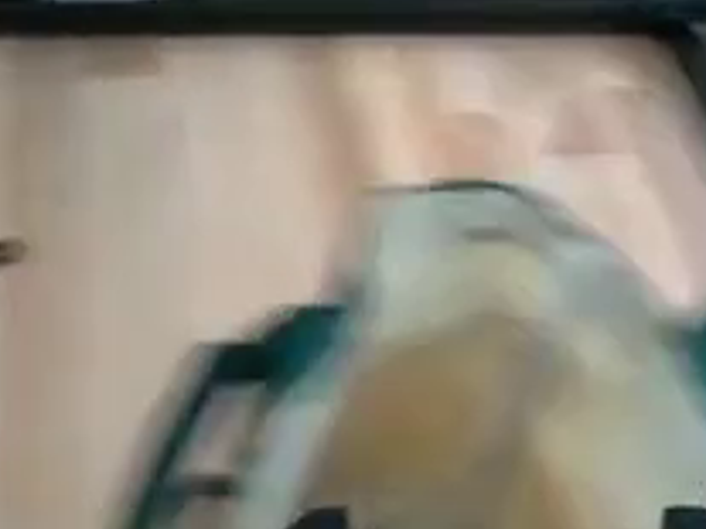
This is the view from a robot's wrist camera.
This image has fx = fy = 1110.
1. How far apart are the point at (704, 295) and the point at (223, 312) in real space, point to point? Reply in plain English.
The distance from the point at (704, 295) to the point at (223, 312) is 21.4 cm.
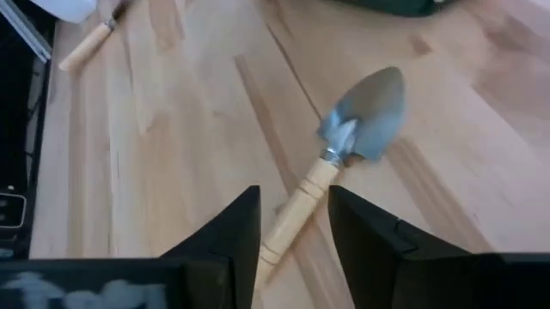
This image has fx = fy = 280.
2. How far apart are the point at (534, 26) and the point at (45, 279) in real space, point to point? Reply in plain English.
The distance from the point at (534, 26) to the point at (45, 279) is 23.3 cm.
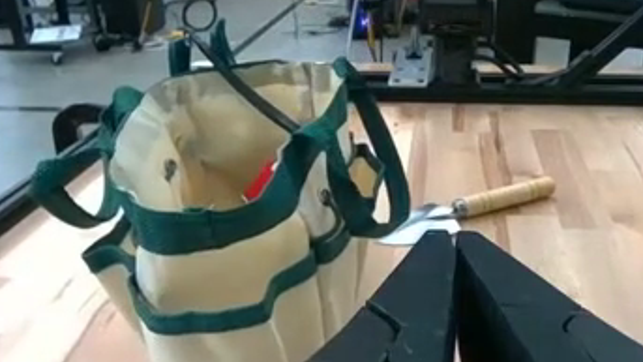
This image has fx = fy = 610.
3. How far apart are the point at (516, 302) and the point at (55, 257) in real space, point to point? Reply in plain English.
The distance from the point at (516, 302) to the point at (55, 257) is 48.8 cm.
